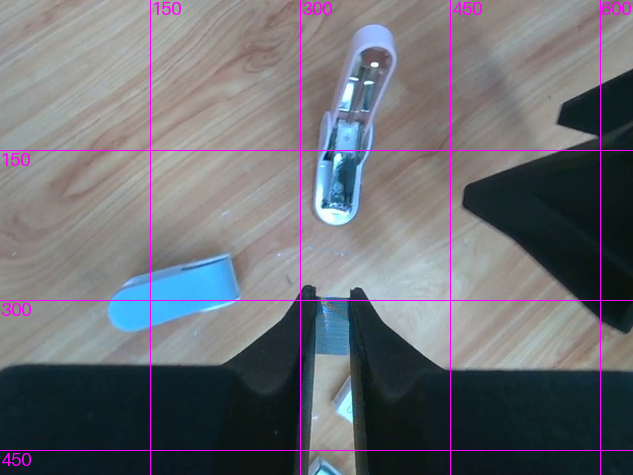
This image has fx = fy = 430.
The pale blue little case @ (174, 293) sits 0.219 metres from the camera.
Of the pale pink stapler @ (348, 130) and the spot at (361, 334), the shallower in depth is the spot at (361, 334).
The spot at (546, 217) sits 0.154 metres from the camera.
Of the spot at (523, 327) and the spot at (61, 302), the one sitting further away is the spot at (523, 327).
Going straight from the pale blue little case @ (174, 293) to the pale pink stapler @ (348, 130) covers 0.132 metres.
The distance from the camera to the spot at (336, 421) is 0.274 metres.
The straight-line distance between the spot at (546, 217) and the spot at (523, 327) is 0.172 metres.
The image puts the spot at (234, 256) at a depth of 0.261 metres.
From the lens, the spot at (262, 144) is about 0.263 metres away.
